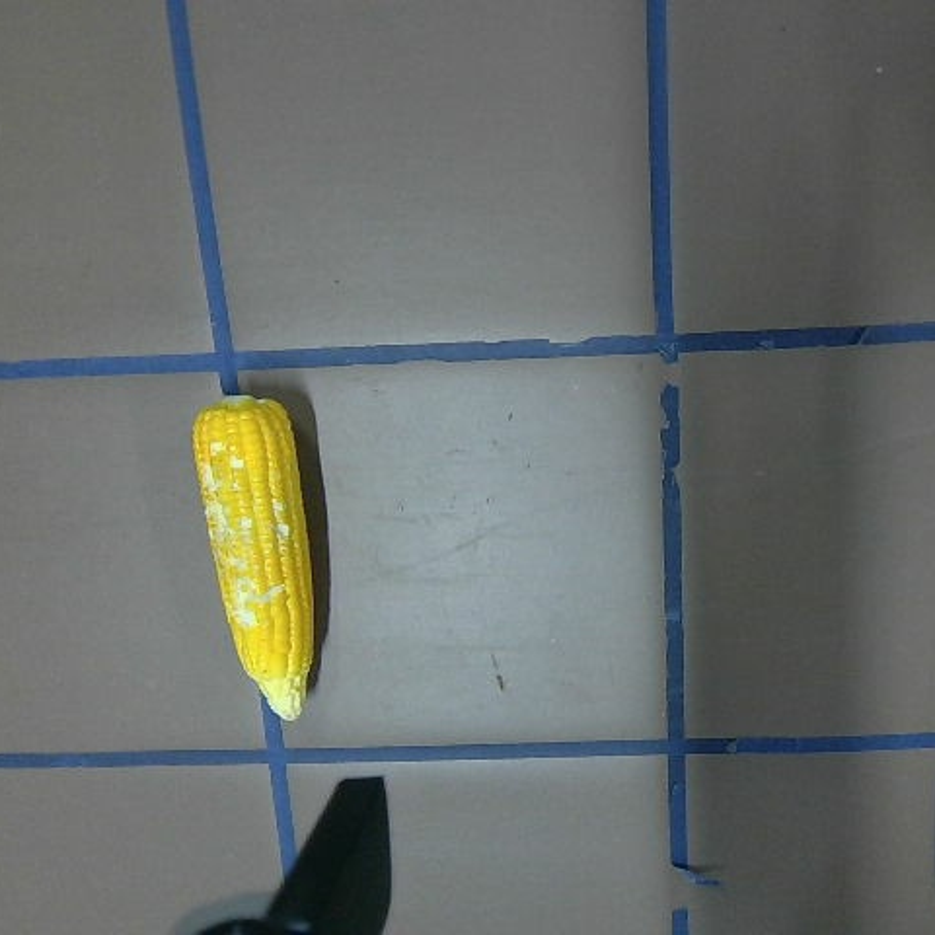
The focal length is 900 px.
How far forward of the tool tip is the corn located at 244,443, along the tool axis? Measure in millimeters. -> Counting only the direction the gripper points, the corn located at 244,443 is ahead of the jaw tips by 290 millimeters.
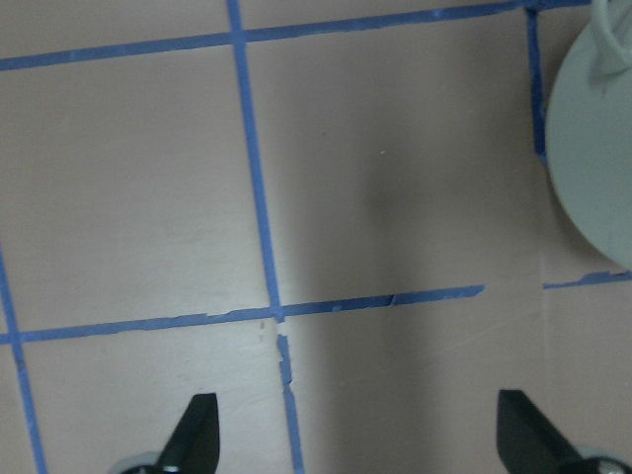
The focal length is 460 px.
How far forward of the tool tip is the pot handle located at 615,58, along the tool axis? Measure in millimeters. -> Counting only the direction the gripper points, the pot handle located at 615,58 is ahead of the jaw tips by 179 millimeters.
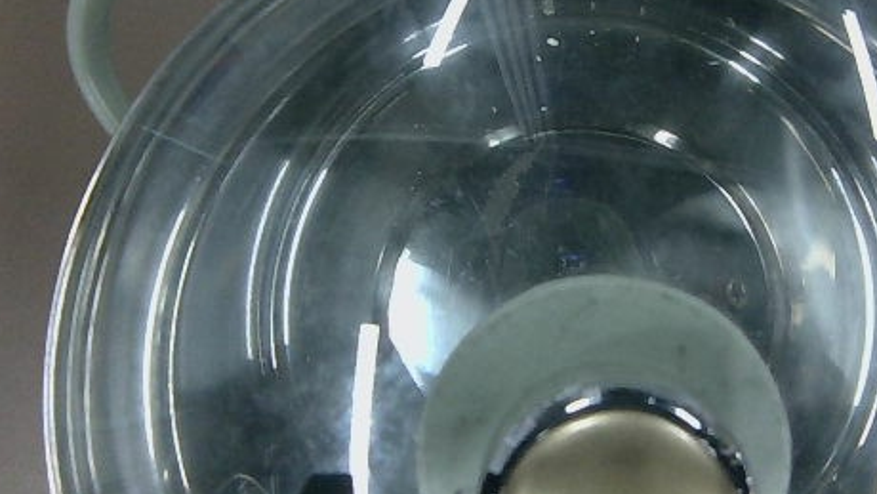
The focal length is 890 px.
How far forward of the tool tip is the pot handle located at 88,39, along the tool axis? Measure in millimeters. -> Counting only the direction the gripper points, the pot handle located at 88,39 is ahead of the jaw tips by 55 millimeters.
